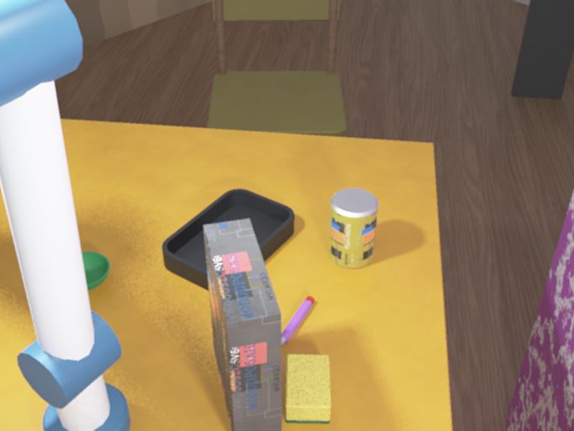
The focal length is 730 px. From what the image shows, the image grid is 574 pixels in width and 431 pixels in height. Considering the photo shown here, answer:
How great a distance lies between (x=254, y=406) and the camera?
0.860 metres

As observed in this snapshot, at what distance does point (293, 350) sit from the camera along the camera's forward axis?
103.1 centimetres

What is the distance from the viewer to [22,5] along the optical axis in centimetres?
56.7

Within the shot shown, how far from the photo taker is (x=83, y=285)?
760 millimetres

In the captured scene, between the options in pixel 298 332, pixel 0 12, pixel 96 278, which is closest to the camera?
pixel 0 12

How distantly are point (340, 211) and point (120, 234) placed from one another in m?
0.387

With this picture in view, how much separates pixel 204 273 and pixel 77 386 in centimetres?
33.6

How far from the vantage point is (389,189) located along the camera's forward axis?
4.400 ft

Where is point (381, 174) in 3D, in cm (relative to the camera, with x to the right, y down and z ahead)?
(17.8, -7.6, 137.8)

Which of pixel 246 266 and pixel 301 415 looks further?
pixel 301 415

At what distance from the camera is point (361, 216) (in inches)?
43.40

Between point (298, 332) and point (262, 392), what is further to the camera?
point (298, 332)

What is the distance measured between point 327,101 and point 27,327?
1.541 meters

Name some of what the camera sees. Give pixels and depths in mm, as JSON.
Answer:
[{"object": "marker", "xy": [296, 319], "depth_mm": 1061}, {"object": "box", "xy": [244, 327], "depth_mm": 776}, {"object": "sponge", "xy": [307, 389], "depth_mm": 933}, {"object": "can", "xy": [352, 227], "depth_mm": 1114}]

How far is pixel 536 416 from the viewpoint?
65.24 inches

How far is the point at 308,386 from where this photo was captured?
93.6cm

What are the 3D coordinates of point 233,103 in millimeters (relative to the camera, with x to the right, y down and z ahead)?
(-175, -369, 2402)

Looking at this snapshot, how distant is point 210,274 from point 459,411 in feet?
4.298
